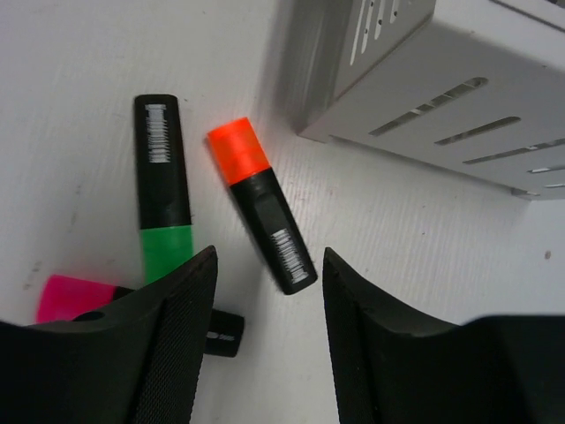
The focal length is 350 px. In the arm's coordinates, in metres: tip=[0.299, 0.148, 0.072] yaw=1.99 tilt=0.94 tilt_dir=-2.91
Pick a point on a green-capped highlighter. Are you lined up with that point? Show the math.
Green-capped highlighter: at (163, 190)
Where the gripper would land if lowered straight down: (247, 247)
Error right in the picture ~ -0.047 m
Error up in the picture ~ 0.031 m
Picture right, in the arm's axes = (cos(yaw), sin(yaw)) = (cos(1.99), sin(1.99)) = (-0.407, 0.913)
Picture up, in the arm's axes = (-sin(yaw), cos(yaw)) = (-0.913, -0.407)
Move = error right * picture right + error up * picture up = -0.047 * (-0.407, 0.913) + 0.031 * (-0.913, -0.407) = (-0.009, -0.056) m
Goal = tip + move = (0.299, 0.148) + (-0.009, -0.056) = (0.290, 0.092) m
Distance to move = sqrt((-0.009)**2 + (-0.056)**2) = 0.057 m
Lined up (within 0.02 m)? 0.057 >= 0.02, so no
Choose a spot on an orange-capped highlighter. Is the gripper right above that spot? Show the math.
Orange-capped highlighter: at (261, 203)
Where the gripper would land if lowered straight down: (247, 247)
Error right in the picture ~ 0.006 m
Error up in the picture ~ 0.025 m
Picture right, in the arm's axes = (cos(yaw), sin(yaw)) = (cos(1.99), sin(1.99)) = (-0.407, 0.913)
Picture up, in the arm's axes = (-sin(yaw), cos(yaw)) = (-0.913, -0.407)
Move = error right * picture right + error up * picture up = 0.006 * (-0.407, 0.913) + 0.025 * (-0.913, -0.407) = (-0.025, -0.005) m
Goal = tip + move = (0.299, 0.148) + (-0.025, -0.005) = (0.274, 0.143) m
Distance to move = sqrt((-0.025)**2 + (-0.005)**2) = 0.025 m
Lined up (within 0.02 m)? 0.025 >= 0.02, so no
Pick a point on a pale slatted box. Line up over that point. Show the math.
Pale slatted box: at (424, 71)
Where the gripper would land if lowered straight down: (247, 247)
Error right in the picture ~ 0.043 m
Error up in the picture ~ 0.065 m
Picture right, in the arm's axes = (cos(yaw), sin(yaw)) = (cos(1.99), sin(1.99)) = (-0.407, 0.913)
Picture up, in the arm's axes = (-sin(yaw), cos(yaw)) = (-0.913, -0.407)
Move = error right * picture right + error up * picture up = 0.043 * (-0.407, 0.913) + 0.065 * (-0.913, -0.407) = (-0.077, 0.013) m
Goal = tip + move = (0.299, 0.148) + (-0.077, 0.013) = (0.222, 0.161) m
Distance to move = sqrt((-0.077)**2 + 0.013**2) = 0.078 m
Lined up before the move (within 0.02 m)? 0.078 >= 0.02, so no
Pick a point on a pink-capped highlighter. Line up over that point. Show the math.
Pink-capped highlighter: at (75, 296)
Where the gripper would land if lowered straight down: (247, 247)
Error right in the picture ~ -0.090 m
Error up in the picture ~ -0.025 m
Picture right, in the arm's axes = (cos(yaw), sin(yaw)) = (cos(1.99), sin(1.99)) = (-0.407, 0.913)
Picture up, in the arm's axes = (-sin(yaw), cos(yaw)) = (-0.913, -0.407)
Move = error right * picture right + error up * picture up = -0.090 * (-0.407, 0.913) + (-0.025) * (-0.913, -0.407) = (0.059, -0.072) m
Goal = tip + move = (0.299, 0.148) + (0.059, -0.072) = (0.358, 0.076) m
Distance to move = sqrt(0.059**2 + (-0.072)**2) = 0.093 m
Lined up before the move (within 0.02 m)? 0.093 >= 0.02, so no
